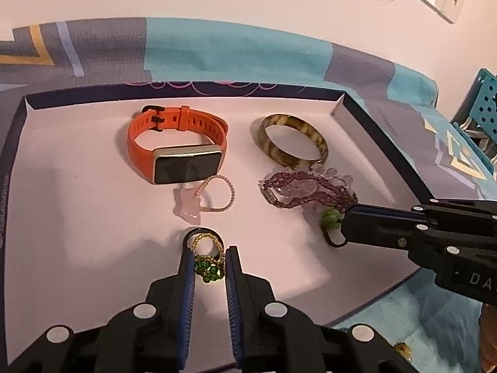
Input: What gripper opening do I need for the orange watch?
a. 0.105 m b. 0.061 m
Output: b. 0.061 m
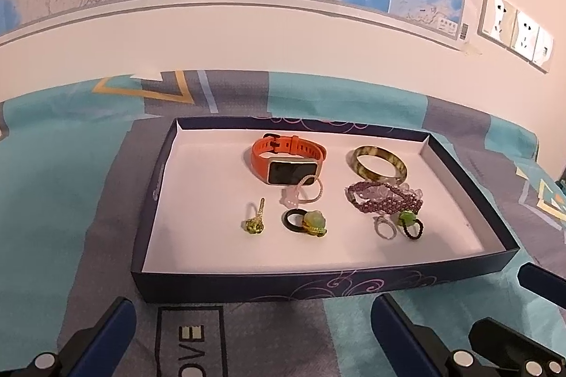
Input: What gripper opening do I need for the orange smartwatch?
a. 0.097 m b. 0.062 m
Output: b. 0.062 m
